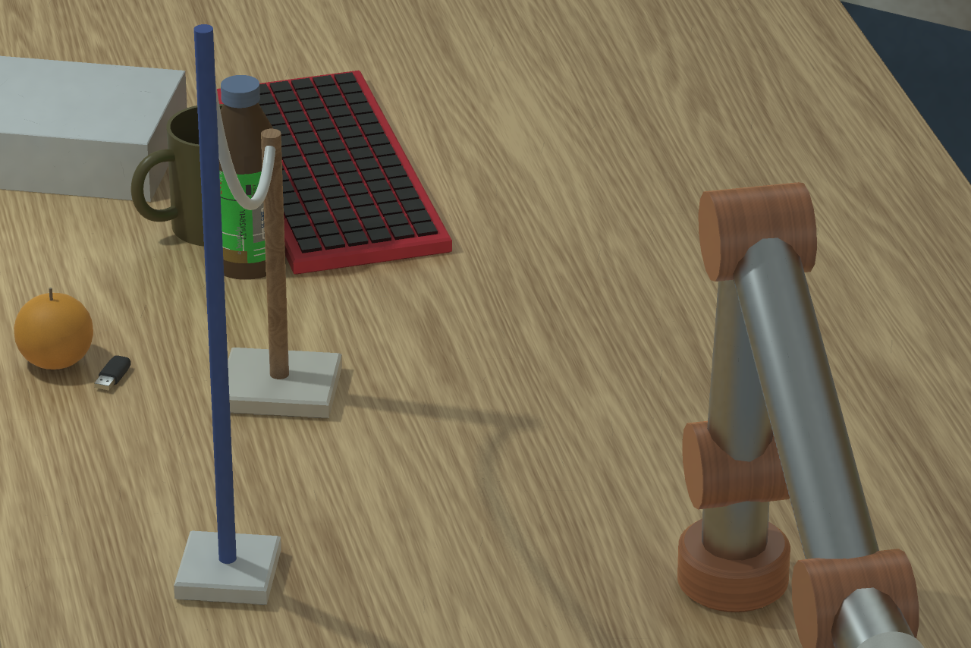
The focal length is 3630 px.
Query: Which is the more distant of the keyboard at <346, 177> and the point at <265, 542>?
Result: the keyboard at <346, 177>
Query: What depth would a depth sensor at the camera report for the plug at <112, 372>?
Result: 2.73 m
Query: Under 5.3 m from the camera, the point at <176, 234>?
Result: yes
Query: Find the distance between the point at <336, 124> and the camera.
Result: 3.05 m
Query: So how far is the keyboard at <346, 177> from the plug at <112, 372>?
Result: 0.33 m
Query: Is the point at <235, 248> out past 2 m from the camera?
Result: yes
